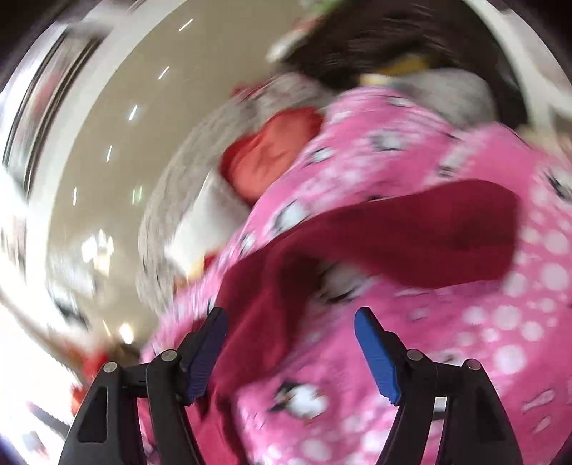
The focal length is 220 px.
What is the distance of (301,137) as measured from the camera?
1.987ft

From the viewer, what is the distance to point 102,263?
3.621 ft

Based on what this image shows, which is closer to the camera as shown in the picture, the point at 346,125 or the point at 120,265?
the point at 346,125

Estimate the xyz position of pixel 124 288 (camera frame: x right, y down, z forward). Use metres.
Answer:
(-1.145, 0.244, 1.230)

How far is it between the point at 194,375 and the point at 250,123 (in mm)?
918

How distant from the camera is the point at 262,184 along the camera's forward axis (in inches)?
27.53

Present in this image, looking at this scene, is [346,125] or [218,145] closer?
[346,125]

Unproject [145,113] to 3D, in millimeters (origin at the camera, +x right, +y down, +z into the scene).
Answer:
(-780, -769, 837)

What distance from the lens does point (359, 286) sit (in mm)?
173

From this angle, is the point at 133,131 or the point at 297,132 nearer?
the point at 297,132

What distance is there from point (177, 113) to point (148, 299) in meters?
0.99

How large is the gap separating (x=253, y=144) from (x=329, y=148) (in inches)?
20.03

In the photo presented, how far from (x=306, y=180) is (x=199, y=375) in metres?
0.27

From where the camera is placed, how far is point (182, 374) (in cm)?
6.1

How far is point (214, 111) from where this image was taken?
75.2 cm

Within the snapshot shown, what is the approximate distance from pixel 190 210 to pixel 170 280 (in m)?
0.34

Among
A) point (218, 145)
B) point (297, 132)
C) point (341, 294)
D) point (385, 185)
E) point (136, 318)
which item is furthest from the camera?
point (136, 318)

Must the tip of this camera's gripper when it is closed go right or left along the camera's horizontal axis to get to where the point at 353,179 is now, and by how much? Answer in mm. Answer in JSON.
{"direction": "right", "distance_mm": 79}

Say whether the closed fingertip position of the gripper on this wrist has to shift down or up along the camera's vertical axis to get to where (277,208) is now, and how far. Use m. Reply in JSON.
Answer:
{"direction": "up", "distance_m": 0.097}

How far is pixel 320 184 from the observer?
0.27 m

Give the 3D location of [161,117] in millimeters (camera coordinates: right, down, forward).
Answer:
(-678, -733, 879)

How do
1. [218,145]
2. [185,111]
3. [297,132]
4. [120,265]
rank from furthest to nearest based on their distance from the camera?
[120,265] → [185,111] → [218,145] → [297,132]

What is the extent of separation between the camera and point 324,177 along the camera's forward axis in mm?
273

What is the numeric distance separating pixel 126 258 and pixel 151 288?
429 millimetres

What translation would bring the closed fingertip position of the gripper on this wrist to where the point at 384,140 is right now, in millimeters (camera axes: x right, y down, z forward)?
(136, -197, 132)

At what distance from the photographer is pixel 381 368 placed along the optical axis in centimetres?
7.4

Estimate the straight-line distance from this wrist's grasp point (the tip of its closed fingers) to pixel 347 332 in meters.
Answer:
0.06
